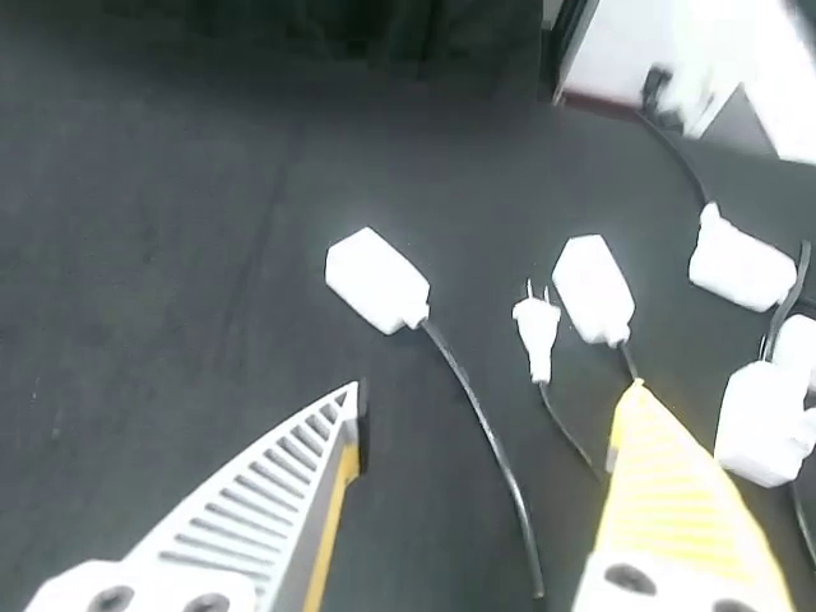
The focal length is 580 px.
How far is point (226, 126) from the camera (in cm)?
36.1
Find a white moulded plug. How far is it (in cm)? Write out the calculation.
Location: (588, 277)
Endpoints: (569, 241), (620, 343)
Apparent span = √((620 − 569)² + (343 − 241)²) = 114 px
Real span ≈ 6.1 cm
Distance = focal length × real span / apparent span = 580 × 6.1 / 114 = 31.0 cm
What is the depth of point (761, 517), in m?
0.261
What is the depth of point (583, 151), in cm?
41.0
